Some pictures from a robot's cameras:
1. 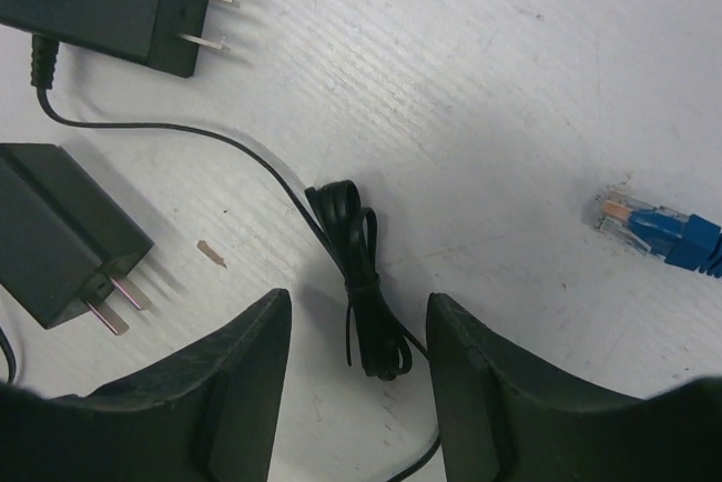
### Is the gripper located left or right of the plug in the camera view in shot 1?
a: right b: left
a

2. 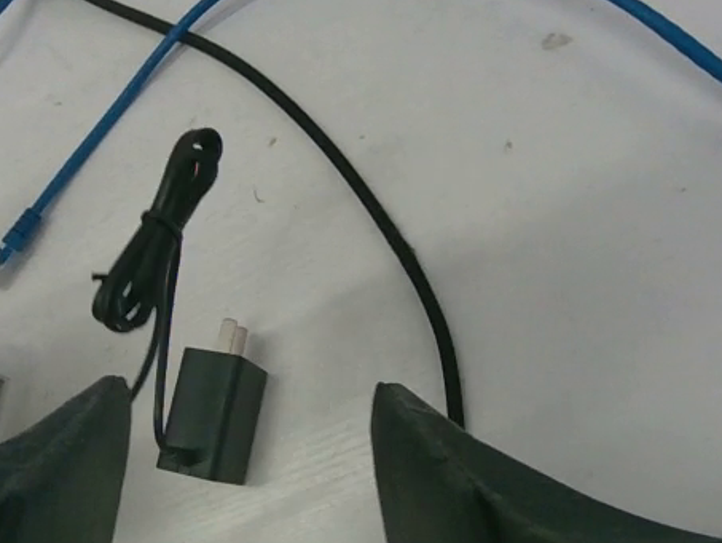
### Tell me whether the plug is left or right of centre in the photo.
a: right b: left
b

